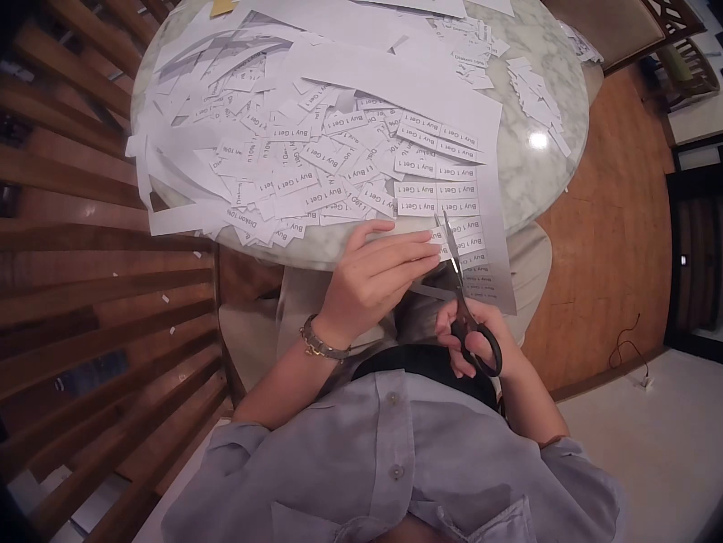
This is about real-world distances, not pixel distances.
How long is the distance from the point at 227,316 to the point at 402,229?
407mm

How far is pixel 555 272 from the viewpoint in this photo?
0.992m

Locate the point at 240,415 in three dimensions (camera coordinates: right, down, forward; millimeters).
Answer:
(-141, 165, 267)

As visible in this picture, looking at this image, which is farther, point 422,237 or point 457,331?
point 457,331

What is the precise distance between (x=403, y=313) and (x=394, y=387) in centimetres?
19.6

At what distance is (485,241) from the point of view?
0.245m

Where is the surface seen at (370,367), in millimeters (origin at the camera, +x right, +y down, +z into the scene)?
(10, 116, 322)

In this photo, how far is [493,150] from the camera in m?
0.238

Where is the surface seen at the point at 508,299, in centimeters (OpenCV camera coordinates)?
(16.6, 3.2, 28.3)

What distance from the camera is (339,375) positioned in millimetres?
348

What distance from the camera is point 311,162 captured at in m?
0.240

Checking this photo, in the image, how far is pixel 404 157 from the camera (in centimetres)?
24.0

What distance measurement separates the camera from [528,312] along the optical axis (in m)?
0.358

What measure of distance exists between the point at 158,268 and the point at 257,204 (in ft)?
3.621

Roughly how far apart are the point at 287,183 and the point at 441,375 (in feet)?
0.877

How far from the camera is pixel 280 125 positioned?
23.4 cm

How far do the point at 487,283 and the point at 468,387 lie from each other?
12.9 centimetres

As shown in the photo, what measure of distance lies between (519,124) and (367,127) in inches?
6.80

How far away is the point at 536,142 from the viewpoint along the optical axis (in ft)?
0.794
